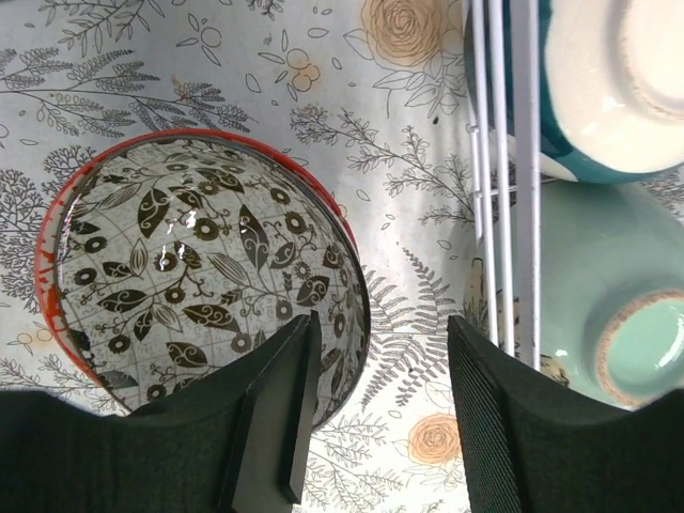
The distance from the camera to point [29, 312] exceeds that to point [578, 332] by 0.06 m.
Point [221, 114] and point [29, 312] sit about 0.13 m from each other.
Between point [79, 242] and point [460, 30], the one that lies farther from the camera is point [460, 30].
The distance between the camera and point [221, 114] comes out to 0.21 m.
